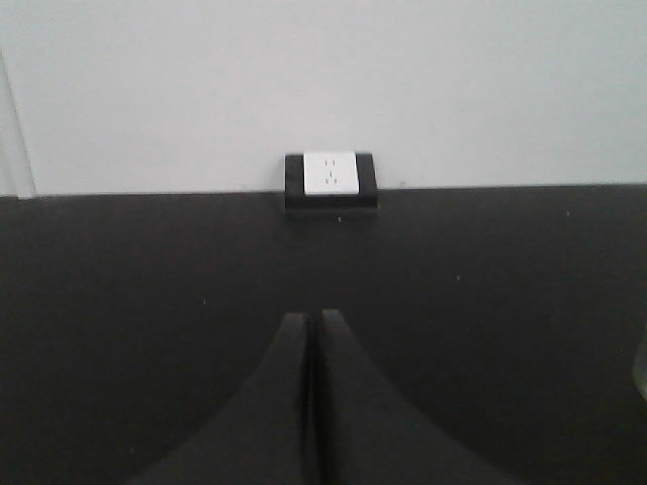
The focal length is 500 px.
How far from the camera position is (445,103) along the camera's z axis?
80.6 centimetres

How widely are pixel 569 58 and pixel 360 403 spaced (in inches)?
33.51

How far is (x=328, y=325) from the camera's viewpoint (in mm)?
111

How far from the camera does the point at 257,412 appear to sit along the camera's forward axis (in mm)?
75

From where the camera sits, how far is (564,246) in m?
0.662

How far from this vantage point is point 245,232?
0.705 metres

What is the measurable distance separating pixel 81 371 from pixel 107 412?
63mm

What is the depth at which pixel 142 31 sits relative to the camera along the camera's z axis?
2.429ft

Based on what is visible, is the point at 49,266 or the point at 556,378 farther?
the point at 49,266

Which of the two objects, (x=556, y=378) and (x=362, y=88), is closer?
(x=556, y=378)

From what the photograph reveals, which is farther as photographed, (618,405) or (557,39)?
(557,39)

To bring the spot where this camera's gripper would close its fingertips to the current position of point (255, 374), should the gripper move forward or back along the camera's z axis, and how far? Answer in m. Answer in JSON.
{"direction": "back", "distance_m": 0.035}

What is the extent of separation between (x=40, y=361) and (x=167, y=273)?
174 mm

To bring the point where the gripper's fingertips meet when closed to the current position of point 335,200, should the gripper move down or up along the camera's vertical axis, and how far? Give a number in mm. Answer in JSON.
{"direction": "up", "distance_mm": 60}

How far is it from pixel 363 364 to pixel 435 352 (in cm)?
40.5

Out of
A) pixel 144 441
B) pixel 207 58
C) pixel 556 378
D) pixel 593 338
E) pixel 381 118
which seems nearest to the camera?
pixel 144 441

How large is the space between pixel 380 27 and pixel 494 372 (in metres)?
0.524

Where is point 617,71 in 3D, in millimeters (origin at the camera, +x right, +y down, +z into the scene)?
(479, -234, 793)

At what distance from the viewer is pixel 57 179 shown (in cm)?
83.6

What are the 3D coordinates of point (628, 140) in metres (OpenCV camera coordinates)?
(0.529, -0.133, 0.846)

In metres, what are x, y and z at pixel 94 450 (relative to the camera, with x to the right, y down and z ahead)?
(-0.162, 0.171, 0.373)

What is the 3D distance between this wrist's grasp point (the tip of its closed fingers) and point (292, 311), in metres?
0.417

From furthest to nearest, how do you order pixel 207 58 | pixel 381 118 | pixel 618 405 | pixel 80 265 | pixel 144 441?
pixel 381 118 > pixel 207 58 > pixel 80 265 > pixel 618 405 > pixel 144 441

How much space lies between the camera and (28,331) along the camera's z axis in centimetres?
50.2

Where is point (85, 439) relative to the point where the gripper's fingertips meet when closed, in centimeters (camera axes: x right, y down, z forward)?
(-17.4, 13.7, 26.2)

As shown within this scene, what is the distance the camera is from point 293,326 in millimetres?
110

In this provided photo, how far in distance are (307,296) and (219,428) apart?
0.491 m
